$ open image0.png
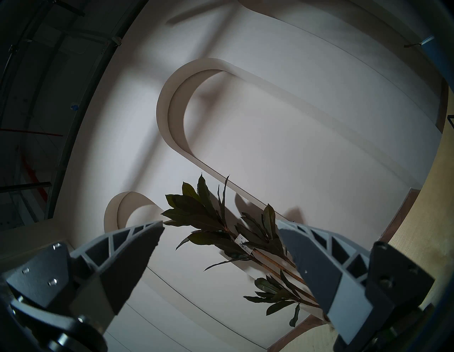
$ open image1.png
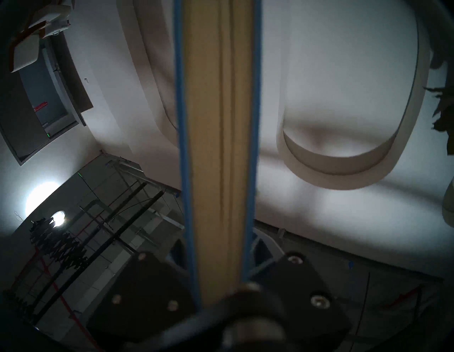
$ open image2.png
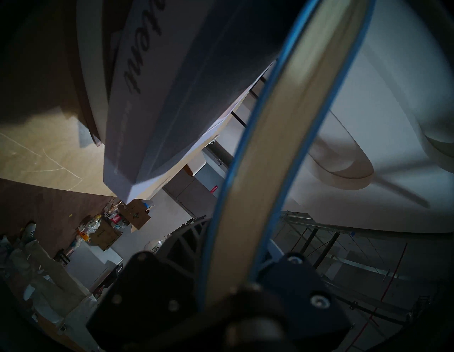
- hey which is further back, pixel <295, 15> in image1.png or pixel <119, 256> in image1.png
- Comparing how far pixel <295, 15> in image1.png and pixel <119, 256> in image1.png are from the camera, the farther is pixel <119, 256> in image1.png.
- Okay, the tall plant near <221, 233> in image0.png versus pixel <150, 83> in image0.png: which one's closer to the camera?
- When the tall plant near <221, 233> in image0.png and pixel <150, 83> in image0.png are compared by distance to the camera, the closer is the tall plant near <221, 233> in image0.png.
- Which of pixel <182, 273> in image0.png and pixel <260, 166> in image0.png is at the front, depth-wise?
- Between pixel <260, 166> in image0.png and pixel <182, 273> in image0.png, the nearer to the camera turns out to be pixel <260, 166> in image0.png.
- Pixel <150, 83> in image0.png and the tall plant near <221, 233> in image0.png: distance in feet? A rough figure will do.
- Pixel <150, 83> in image0.png and the tall plant near <221, 233> in image0.png sit about 4ft from each other.
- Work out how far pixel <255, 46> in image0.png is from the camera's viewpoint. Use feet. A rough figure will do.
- The scene depth at pixel <255, 46> in image0.png is 4ft.
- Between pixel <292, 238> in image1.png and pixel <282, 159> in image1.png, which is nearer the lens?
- Of pixel <282, 159> in image1.png and pixel <292, 238> in image1.png, nearest the camera position is pixel <282, 159> in image1.png.
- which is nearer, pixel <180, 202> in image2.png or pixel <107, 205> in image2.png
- Looking at pixel <180, 202> in image2.png and pixel <107, 205> in image2.png, what sits nearer the lens is pixel <107, 205> in image2.png.
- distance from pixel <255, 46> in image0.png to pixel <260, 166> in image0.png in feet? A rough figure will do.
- The distance from pixel <255, 46> in image0.png to pixel <260, 166> in image0.png is 3ft.
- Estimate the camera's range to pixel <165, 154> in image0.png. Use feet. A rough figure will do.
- The z-distance from the camera to pixel <165, 154> in image0.png is 5ft.
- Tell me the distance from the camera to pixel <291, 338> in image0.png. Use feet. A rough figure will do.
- The distance from the camera to pixel <291, 338> in image0.png is 4ft.
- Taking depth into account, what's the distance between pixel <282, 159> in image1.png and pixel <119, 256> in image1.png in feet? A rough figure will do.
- Straight-line distance, pixel <282, 159> in image1.png to pixel <119, 256> in image1.png: 16ft.
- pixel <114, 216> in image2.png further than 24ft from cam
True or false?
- false
